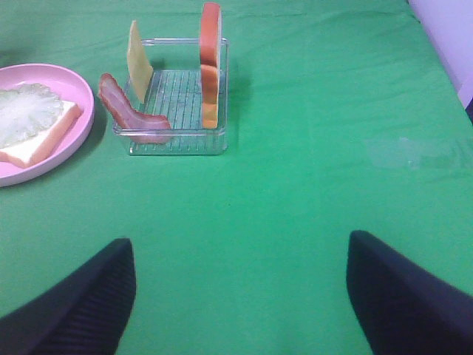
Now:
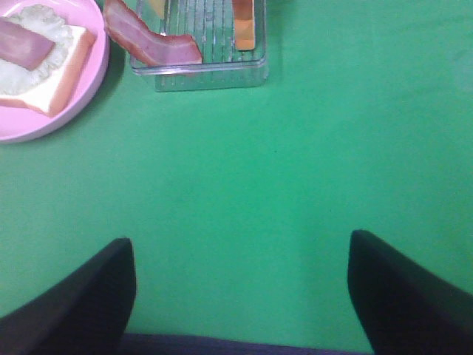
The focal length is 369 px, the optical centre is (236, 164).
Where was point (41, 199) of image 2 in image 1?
[3, 239]
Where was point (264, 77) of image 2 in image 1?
[223, 148]
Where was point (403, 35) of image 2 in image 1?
[331, 127]
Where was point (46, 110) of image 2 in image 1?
[26, 161]
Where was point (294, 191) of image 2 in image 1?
[244, 237]
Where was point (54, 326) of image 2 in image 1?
on the gripper
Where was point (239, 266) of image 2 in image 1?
[189, 303]
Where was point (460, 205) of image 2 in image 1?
hidden
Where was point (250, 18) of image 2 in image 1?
[214, 103]
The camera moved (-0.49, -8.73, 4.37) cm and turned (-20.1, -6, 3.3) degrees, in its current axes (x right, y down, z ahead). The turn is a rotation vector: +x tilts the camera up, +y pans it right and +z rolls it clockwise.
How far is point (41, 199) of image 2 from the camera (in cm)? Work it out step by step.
In image 1: (3, 239)
Lens distortion: small
Corrected for the turn = (3, 239) rotated by (20.1, 6, -3.3) degrees = (57, 119)
Parallax in y = 119 − 199 = -80 px
Pixels from centre = 119 − 164 = -45 px
Depth = (focal length × move down − pixels from centre × move ahead) ÷ parallax = (369 × (-8.73) − (-45) × 4.37) ÷ (-80) = (-3221.37 − (-196.65)) ÷ (-80) = -3024.72 ÷ (-80) = 37.8 cm
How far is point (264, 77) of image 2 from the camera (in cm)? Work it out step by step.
In image 1: (223, 148)
Lens distortion: small
Corrected for the turn = (223, 148) rotated by (20.1, 6, -3.3) degrees = (258, 10)
Parallax in y = 10 − 77 = -67 px
Pixels from centre = 10 − 164 = -154 px
Depth = (focal length × move down − pixels from centre × move ahead) ÷ parallax = (369 × (-8.73) − (-154) × 4.37) ÷ (-67) = (-3221.37 − (-672.98)) ÷ (-67) = -2548.39 ÷ (-67) = 38.0 cm
